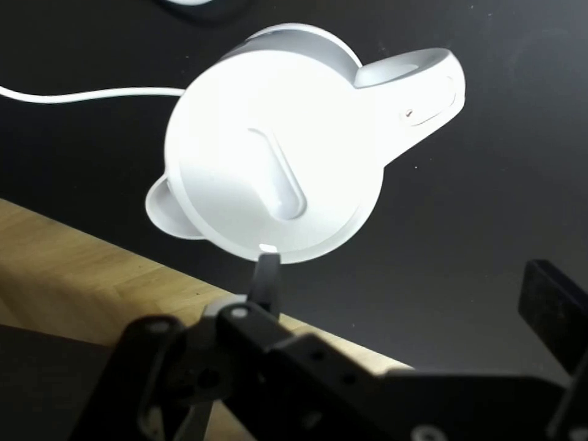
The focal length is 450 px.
### Tell me the distance from the viewpoint to point 367,38. Answer in a sentence.
Its depth is about 37.9 cm.

### How far is point 358,305 from where the picture was taken? Tell me briefly.
Looks like 50.4 cm.

### I need the actual distance from point 555,110 to point 383,180, not the on-screen one. Tell me briefly.
Somewhere around 16.5 cm.

### depth of point 430,272 relative to point 555,110, how much more
Answer in a sentence.
My estimate is 8.5 cm.

### What is the distance between the camera and point 383,180? Tell me briefly.
43.5 cm or so.

### Between point 421,164 and point 493,306, what's closest to the camera? Answer in a sentence.
That's point 421,164.

